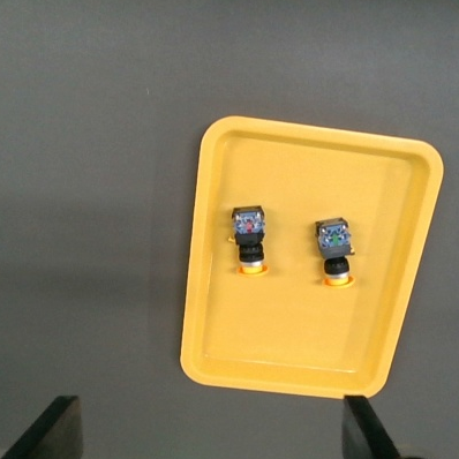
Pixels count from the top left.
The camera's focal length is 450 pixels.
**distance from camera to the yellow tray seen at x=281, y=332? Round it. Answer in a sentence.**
In this image, the depth of the yellow tray seen at x=281, y=332 is roughly 0.58 metres.

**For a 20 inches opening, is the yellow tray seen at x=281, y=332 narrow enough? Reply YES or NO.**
YES

